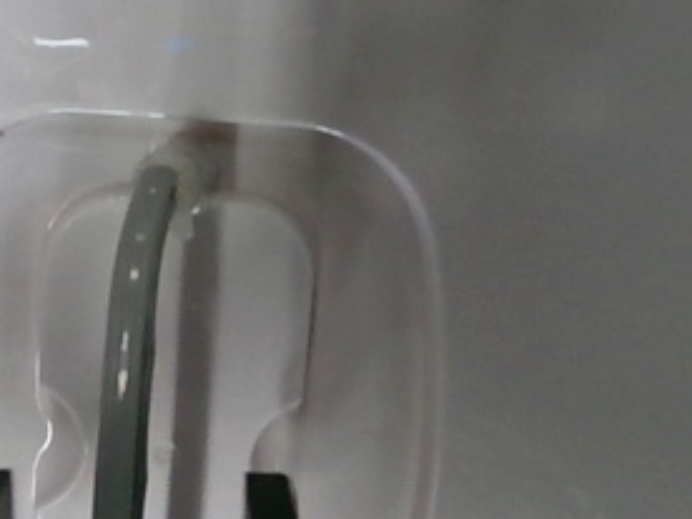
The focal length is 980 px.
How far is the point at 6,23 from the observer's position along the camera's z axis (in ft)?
0.52

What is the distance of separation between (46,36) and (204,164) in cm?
3.6

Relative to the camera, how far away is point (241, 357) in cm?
17.9

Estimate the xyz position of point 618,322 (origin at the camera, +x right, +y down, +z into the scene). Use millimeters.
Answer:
(49, 11, 190)

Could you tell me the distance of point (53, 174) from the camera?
0.17 m

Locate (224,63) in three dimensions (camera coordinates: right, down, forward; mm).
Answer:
(-21, -34, 166)

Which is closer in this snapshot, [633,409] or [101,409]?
[101,409]

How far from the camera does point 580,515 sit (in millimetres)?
198

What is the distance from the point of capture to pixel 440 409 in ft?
0.62

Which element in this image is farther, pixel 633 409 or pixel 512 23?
pixel 633 409

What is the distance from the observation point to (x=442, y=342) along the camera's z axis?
18.5cm

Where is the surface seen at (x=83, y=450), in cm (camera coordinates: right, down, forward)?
(-4.9, 3.6, 18.0)

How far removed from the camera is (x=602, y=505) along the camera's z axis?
0.20 metres

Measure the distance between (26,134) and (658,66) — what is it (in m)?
0.11

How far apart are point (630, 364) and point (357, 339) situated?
0.05m

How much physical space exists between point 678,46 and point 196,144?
0.09 metres

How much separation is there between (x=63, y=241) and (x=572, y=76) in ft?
0.31

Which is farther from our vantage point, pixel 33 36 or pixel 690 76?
pixel 690 76

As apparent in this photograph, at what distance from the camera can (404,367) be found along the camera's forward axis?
0.19 metres

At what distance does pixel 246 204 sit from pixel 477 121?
0.142 ft

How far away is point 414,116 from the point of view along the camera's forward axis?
0.570 ft
